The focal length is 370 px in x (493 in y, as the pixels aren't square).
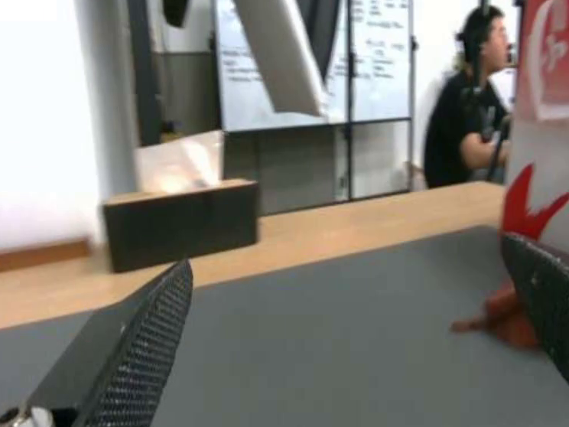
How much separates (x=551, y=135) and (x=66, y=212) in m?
0.733

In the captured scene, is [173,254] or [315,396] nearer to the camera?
[315,396]

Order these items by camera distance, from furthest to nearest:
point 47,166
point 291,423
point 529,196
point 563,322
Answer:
point 47,166 → point 529,196 → point 291,423 → point 563,322

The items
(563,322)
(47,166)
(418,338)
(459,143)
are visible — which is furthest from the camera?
(459,143)

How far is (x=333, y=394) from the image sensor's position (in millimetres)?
278

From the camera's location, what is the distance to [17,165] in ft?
2.033

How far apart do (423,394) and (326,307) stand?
0.426 ft

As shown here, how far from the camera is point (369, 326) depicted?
0.351 m

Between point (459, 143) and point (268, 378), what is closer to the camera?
point (268, 378)

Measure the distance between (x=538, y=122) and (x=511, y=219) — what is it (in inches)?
4.33

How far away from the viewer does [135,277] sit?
0.513 meters

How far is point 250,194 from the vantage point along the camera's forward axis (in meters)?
0.598

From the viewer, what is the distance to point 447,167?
143.7cm

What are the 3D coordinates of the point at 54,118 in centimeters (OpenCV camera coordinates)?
(-36.4, -11.4, 62.3)

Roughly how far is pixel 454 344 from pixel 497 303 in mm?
58

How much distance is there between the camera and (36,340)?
1.162 feet

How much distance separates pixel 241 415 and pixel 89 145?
0.509 meters

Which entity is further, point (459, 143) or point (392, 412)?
point (459, 143)

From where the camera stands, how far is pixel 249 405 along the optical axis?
0.892 ft

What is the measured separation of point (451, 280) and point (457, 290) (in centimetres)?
1.9

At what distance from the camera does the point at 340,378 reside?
0.961 ft

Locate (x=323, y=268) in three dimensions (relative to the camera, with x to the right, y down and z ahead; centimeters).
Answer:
(4.9, 5.2, 45.8)

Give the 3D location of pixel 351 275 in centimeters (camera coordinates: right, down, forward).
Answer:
(8.1, 5.5, 44.1)
